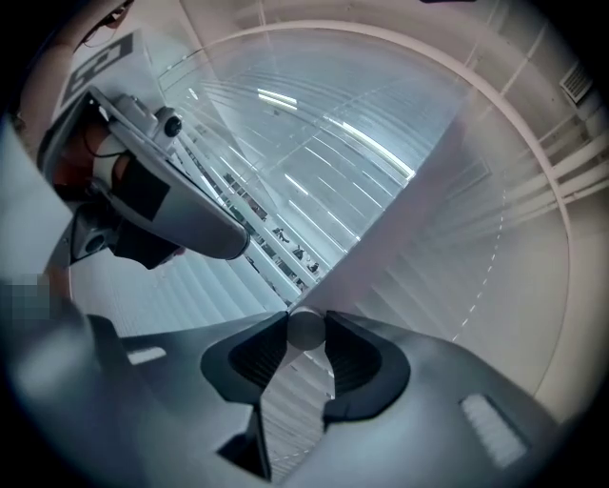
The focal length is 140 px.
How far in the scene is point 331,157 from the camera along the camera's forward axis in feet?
0.571

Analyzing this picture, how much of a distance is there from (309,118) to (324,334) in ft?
0.953

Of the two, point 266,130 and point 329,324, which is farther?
point 266,130

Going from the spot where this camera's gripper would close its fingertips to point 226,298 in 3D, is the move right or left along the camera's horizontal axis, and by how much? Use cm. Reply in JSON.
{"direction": "left", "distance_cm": 8.5}

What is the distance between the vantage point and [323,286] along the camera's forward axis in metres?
0.115

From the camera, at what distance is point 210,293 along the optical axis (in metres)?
0.154

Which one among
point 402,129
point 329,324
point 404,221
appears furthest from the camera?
point 402,129

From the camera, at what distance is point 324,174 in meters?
0.169

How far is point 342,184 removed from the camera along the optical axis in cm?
16.4

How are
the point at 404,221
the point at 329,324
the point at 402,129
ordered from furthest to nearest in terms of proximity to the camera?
the point at 402,129 > the point at 404,221 > the point at 329,324

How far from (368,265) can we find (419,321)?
0.104 m

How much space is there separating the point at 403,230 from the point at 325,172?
114 millimetres

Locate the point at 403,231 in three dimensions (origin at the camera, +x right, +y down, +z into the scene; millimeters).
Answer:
(99, -11, 128)

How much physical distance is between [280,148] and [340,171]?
0.309ft

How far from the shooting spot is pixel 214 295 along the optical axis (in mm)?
152

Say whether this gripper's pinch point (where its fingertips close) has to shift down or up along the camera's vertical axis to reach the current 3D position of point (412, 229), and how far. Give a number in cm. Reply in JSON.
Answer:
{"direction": "up", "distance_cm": 6.6}

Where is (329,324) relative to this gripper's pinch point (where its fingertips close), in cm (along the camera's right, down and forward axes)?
(2.4, 0.6, -1.3)

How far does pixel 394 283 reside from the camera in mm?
135

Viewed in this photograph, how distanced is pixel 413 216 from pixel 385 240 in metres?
0.049

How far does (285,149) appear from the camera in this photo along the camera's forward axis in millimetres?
184

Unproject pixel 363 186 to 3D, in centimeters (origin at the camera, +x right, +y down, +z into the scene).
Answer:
(7.1, -6.7, 16.1)

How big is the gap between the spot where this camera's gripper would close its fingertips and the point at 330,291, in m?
0.032

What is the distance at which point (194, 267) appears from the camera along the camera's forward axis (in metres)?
0.163

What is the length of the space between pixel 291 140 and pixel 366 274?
8.08 inches

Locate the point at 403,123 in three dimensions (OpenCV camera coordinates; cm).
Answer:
(17.1, -20.6, 17.7)

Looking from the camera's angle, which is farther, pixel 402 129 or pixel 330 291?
pixel 402 129

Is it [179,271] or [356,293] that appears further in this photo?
[179,271]
